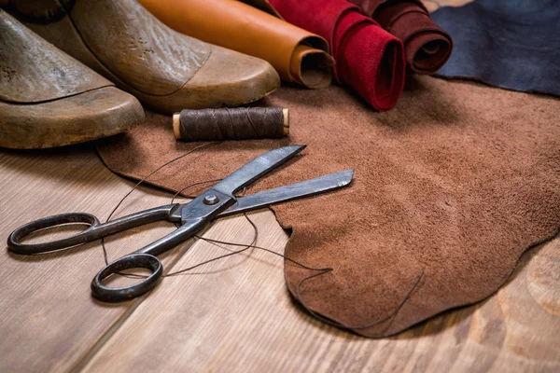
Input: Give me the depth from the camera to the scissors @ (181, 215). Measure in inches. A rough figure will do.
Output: About 24 inches.
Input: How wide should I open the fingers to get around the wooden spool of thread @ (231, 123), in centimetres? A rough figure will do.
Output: Best guess: 2 centimetres.
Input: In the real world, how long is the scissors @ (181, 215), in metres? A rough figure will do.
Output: I make the scissors @ (181, 215) about 0.23 metres.
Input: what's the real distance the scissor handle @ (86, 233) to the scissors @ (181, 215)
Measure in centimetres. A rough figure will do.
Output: Close to 6 centimetres.
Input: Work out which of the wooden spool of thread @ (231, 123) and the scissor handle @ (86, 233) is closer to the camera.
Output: The scissor handle, I think.
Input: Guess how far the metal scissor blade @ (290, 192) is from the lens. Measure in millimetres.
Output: The metal scissor blade @ (290, 192) sits about 648 millimetres away.
